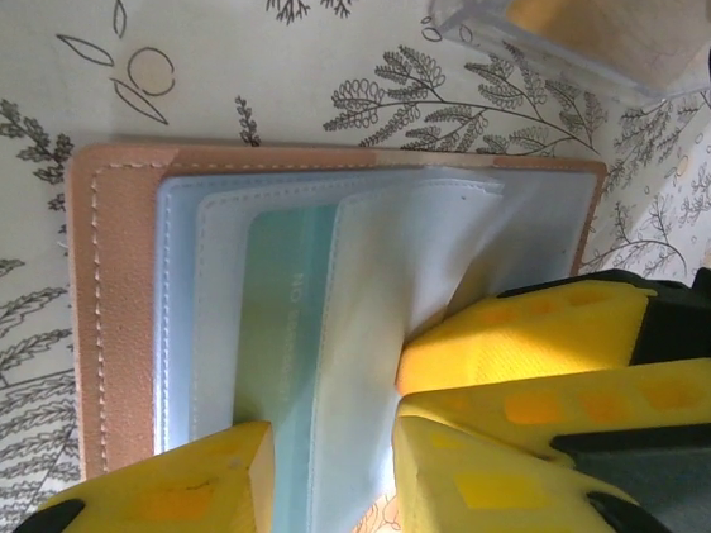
**Question:** Determine how far the end effector tips are from the teal card located at (289, 242). In metres, please. Round it. Digits only.
**Answer:** 0.04

